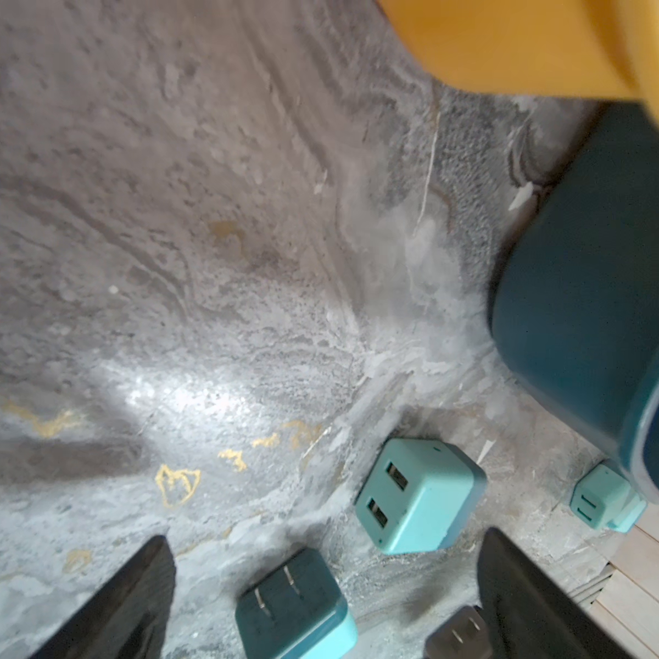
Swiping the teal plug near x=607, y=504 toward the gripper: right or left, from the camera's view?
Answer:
left
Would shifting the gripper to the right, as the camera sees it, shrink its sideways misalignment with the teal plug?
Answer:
yes
